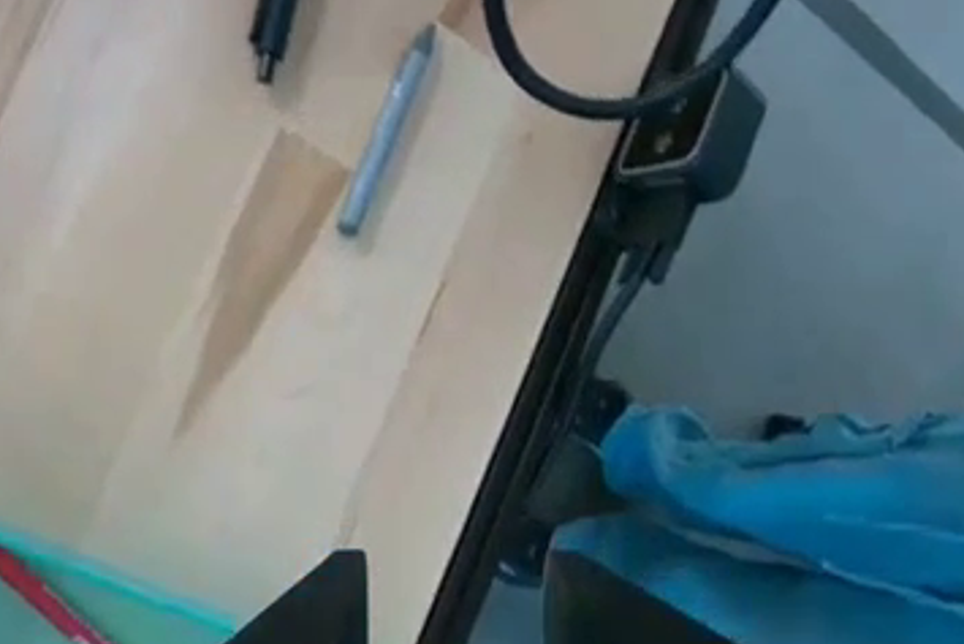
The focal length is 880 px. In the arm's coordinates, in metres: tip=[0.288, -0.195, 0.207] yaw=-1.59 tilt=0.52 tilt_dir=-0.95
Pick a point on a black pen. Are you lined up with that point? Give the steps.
Black pen: at (270, 12)
Going straight down, the gripper lands at: (158, 469)
Error right in the picture ≈ 0.038 m
Error up in the picture ≈ 0.162 m
Picture right, in the arm's axes = (cos(yaw), sin(yaw)) = (cos(-1.59), sin(-1.59)) = (-0.019, -1.000)
Picture up, in the arm's axes = (-sin(yaw), cos(yaw)) = (1.000, -0.019)
Move = error right · picture right + error up · picture up = 0.038 · (-0.019, -1.000) + 0.162 · (1.000, -0.019) = (0.161, -0.041) m
Goal = tip + move = (0.288, -0.195) + (0.161, -0.041) = (0.449, -0.236) m
Length of the move = √(0.161² + (-0.041)²) = 0.166 m
Lined up (within 0.02 m)? 0.166 ≥ 0.02, so no
